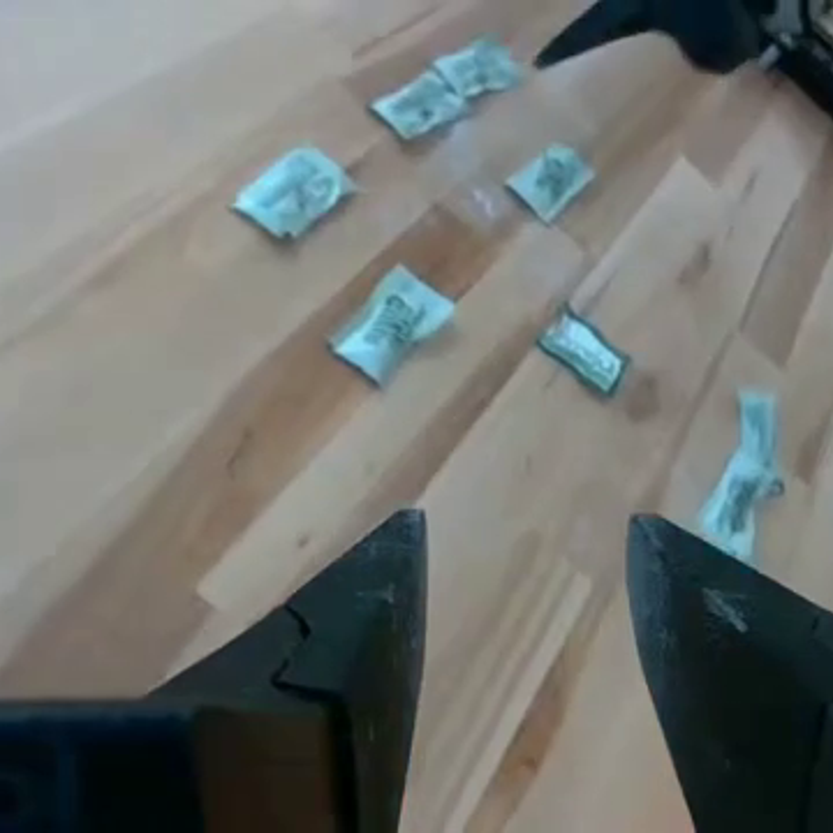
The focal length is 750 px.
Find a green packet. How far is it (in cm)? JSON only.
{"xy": [403, 313], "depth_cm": 34.9}
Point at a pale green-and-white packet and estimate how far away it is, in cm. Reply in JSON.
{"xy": [480, 70], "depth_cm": 45.0}
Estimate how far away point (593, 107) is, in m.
0.488
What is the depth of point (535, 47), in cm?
48.8
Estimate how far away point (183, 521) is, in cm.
27.5
